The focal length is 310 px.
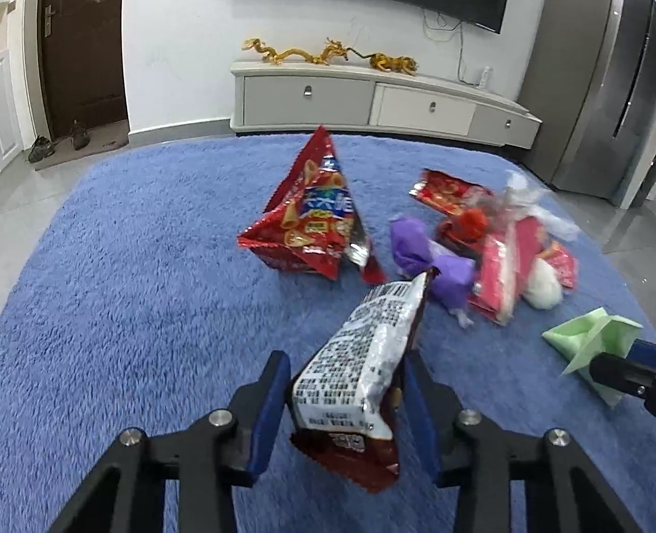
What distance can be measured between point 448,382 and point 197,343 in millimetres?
136

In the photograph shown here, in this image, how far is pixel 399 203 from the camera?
0.877 feet

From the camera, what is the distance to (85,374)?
12.9 centimetres

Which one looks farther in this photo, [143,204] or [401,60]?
[401,60]

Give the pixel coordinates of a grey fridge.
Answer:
(605,86)

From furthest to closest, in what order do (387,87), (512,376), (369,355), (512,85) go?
(512,85) → (387,87) → (512,376) → (369,355)

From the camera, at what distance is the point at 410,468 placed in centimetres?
11.6

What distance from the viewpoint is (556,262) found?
0.195 metres

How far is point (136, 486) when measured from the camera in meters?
0.048

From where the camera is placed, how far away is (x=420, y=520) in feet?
0.321

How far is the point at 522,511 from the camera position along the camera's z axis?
0.094 metres

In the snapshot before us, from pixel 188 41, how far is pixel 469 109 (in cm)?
149.1

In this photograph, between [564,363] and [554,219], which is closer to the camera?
[564,363]

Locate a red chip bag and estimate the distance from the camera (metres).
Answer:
[310, 219], 0.179 metres

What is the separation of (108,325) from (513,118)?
6.690 ft

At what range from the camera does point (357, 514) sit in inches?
3.96

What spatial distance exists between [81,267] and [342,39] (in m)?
1.604

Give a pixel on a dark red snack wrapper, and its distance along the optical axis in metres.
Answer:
[366,356], 0.104 metres

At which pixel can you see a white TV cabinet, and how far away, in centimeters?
(376,96), 129.5 centimeters

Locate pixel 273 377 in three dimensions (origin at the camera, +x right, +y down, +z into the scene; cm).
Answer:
(-1.9, 3.7, 9.9)

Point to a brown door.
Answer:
[83,30]

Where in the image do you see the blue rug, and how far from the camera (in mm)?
(121, 290), 173 mm

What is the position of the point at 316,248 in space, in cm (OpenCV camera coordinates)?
(-0.7, -1.1, 18.4)
